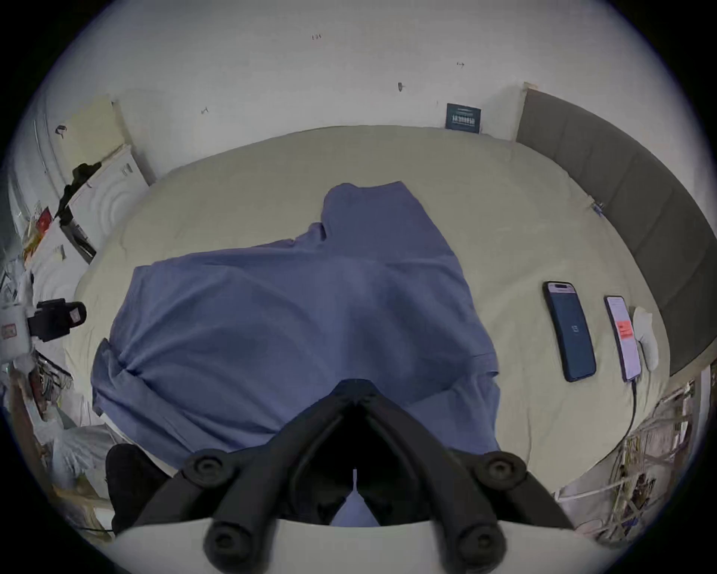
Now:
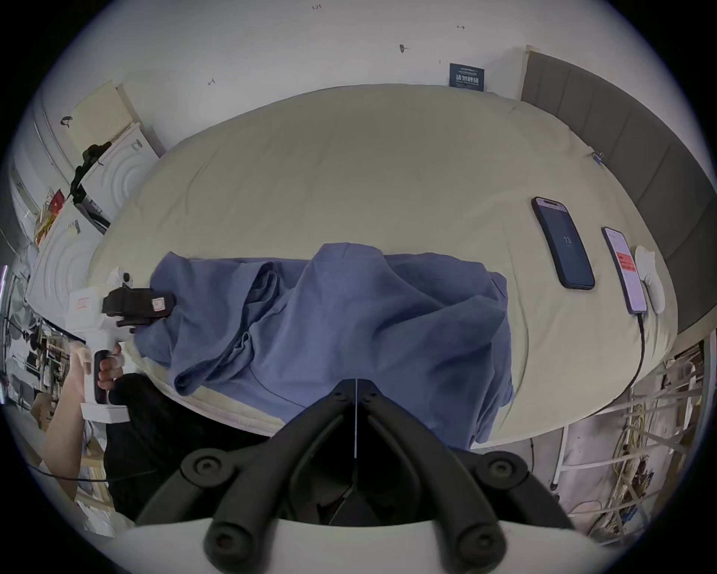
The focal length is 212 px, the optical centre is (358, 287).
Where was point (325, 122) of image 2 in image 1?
[322, 177]
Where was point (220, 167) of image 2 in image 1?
[206, 223]
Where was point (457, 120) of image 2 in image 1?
[463, 180]
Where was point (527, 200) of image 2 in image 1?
[538, 287]
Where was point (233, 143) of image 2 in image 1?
[221, 190]
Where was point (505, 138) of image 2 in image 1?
[513, 200]
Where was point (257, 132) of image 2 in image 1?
[247, 180]
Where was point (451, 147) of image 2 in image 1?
[462, 220]
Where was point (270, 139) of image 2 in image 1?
[261, 193]
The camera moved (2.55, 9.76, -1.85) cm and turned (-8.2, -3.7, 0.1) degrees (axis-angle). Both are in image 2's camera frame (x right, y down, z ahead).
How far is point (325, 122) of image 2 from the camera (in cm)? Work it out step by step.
Same point in image 1: (322, 177)
Lens distortion: too large to triangulate
Estimated depth ≈ 41.3 cm
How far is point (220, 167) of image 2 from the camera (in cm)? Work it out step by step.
Same point in image 1: (206, 223)
Lens distortion: too large to triangulate
Estimated depth ≈ 38.6 cm
